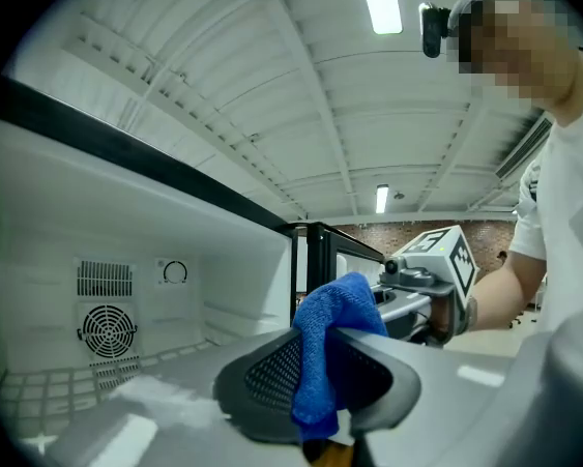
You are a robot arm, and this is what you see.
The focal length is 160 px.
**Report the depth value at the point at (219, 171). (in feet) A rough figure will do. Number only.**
9

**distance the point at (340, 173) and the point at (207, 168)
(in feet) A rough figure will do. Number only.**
8

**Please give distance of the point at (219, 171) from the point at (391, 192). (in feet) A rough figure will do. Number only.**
12

